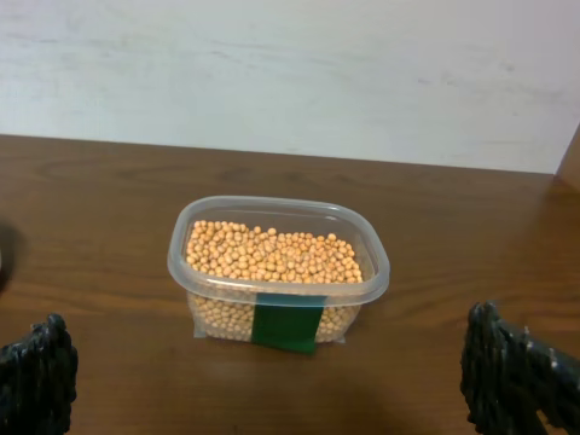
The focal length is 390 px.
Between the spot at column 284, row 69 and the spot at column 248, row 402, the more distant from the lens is the spot at column 284, row 69.
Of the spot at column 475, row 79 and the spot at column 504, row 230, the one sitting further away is the spot at column 475, row 79.
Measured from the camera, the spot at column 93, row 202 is 43.8 centimetres away.
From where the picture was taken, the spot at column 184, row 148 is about 59.4 centimetres away.
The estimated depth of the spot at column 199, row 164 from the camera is 55.3 centimetres.
